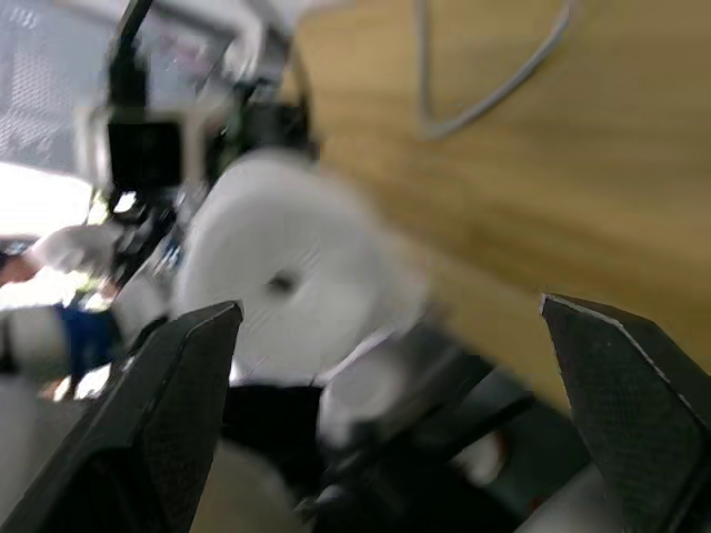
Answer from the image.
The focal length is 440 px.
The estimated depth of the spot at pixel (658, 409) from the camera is 6.5 centimeters.
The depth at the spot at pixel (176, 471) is 6.8 centimeters.
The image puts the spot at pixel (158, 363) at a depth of 6.9 centimeters.
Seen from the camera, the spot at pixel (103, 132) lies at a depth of 20.0 centimeters.
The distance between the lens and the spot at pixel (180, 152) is 22.2 centimeters.
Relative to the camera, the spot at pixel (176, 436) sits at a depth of 6.8 centimeters.
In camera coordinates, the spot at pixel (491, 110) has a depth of 37.2 centimeters.
